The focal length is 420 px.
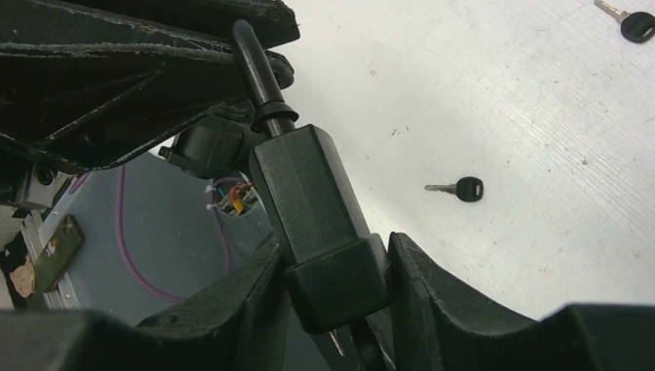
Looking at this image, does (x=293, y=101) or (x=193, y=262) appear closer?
(x=293, y=101)

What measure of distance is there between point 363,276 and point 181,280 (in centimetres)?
60.3

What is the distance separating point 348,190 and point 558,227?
0.359 m

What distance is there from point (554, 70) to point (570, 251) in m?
0.180

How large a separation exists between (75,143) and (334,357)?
42.9 cm

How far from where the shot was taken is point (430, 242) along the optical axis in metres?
0.456

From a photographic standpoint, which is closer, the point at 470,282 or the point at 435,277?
the point at 435,277

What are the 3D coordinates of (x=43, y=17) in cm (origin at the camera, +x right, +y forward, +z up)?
(-6.7, 10.2, 4.0)

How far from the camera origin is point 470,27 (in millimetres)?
458

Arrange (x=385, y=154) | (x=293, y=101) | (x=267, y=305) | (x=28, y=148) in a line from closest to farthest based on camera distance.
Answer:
(x=267, y=305) → (x=28, y=148) → (x=385, y=154) → (x=293, y=101)

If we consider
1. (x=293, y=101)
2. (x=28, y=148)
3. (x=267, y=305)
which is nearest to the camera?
(x=267, y=305)

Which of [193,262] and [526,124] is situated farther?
[193,262]

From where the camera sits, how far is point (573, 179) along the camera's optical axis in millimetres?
390

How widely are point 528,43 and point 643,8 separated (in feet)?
0.334

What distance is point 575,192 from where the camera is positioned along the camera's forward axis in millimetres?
388

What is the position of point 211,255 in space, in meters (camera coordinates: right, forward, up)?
(-0.167, 0.618, -0.101)

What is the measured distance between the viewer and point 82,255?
0.777 m

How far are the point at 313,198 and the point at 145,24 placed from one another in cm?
6.5

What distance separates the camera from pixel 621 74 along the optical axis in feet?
1.241

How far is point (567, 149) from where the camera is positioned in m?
0.396

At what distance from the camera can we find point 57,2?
0.105 metres

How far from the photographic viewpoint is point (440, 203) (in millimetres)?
455

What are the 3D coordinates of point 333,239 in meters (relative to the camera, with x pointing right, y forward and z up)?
(0.002, 0.100, -0.013)
